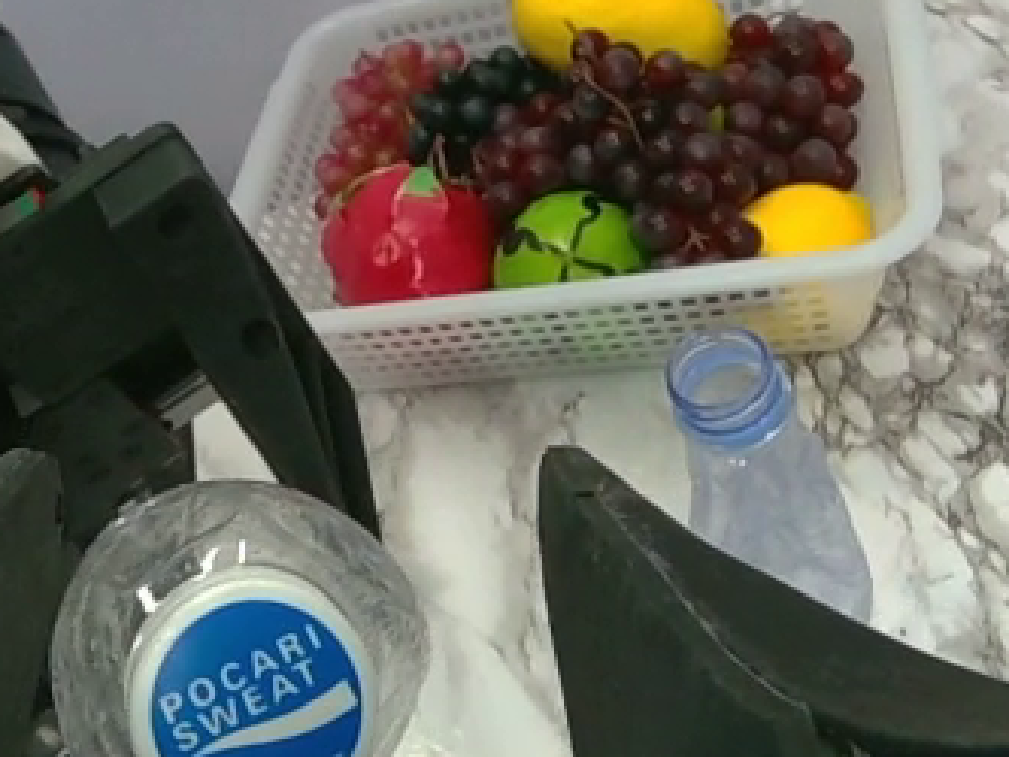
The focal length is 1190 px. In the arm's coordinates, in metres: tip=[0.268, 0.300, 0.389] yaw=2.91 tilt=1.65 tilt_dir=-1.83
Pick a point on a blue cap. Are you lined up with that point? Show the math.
Blue cap: at (253, 722)
Going straight down, the gripper lands: below the image
Offset right in the image ≈ -0.018 m
Offset up in the image ≈ -0.016 m (measured parallel to the ground, though from here the point appears above the landing spot)
Image right, in the arm's axes = (cos(yaw), sin(yaw)) = (cos(2.91), sin(2.91)) = (-0.973, 0.230)
Image up, in the arm's axes = (-sin(yaw), cos(yaw)) = (-0.230, -0.973)
Move = offset right * image right + offset up * image up = -0.018 * (-0.973, 0.230) + (-0.016) * (-0.230, -0.973) = (0.021, 0.011) m
Target = tip + move = (0.268, 0.300) + (0.021, 0.011) = (0.289, 0.311) m
Length of the move = sqrt(0.021^2 + 0.011^2) = 0.024 m
Lined up (within 0.02 m)? 0.024 >= 0.02, so no
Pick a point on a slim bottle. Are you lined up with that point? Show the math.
Slim bottle: at (771, 507)
Going straight down, the gripper lands: below the image
Offset right in the image ≈ 0.067 m
Offset up in the image ≈ 0.118 m
Image right, in the arm's axes = (cos(yaw), sin(yaw)) = (cos(2.91), sin(2.91)) = (-0.973, 0.230)
Image up, in the arm's axes = (-sin(yaw), cos(yaw)) = (-0.230, -0.973)
Move = offset right * image right + offset up * image up = 0.067 * (-0.973, 0.230) + 0.118 * (-0.230, -0.973) = (-0.092, -0.099) m
Target = tip + move = (0.268, 0.300) + (-0.092, -0.099) = (0.176, 0.201) m
Length of the move = sqrt((-0.092)^2 + (-0.099)^2) = 0.135 m
Lined up (within 0.02 m)? 0.135 >= 0.02, so no
